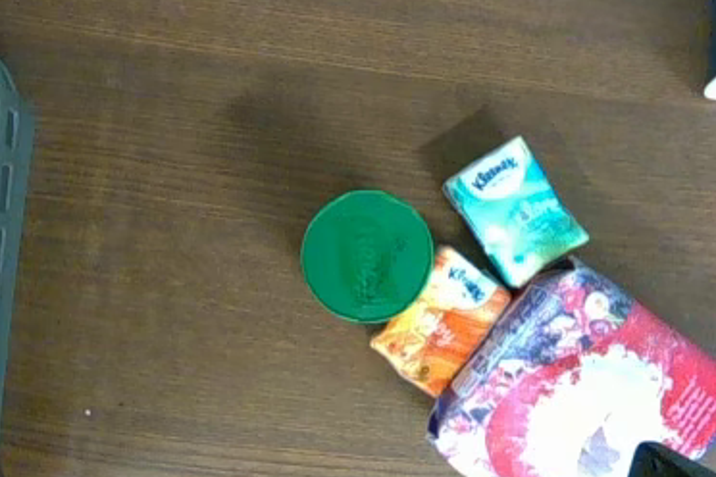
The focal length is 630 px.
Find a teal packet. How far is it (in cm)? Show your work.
Position in the image: (501, 195)
Edges: (480, 160), (549, 262)
Span in pixels = sqrt((549 - 480)^2 + (262 - 160)^2) = 123 px
True span ≈ 7.1 cm
Depth = focal length * true span / span in pixels = 630 * 7.1 / 123 = 36.4 cm
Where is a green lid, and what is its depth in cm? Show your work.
Position in the image: (368, 251)
Edges: (367, 191), (367, 322)
Span in pixels = 322 - 191 = 131 px
True span ≈ 6.5 cm
Depth = focal length * true span / span in pixels = 630 * 6.5 / 131 = 31.3 cm
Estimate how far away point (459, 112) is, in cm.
39.3
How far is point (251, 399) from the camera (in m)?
0.393
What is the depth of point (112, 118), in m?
0.400
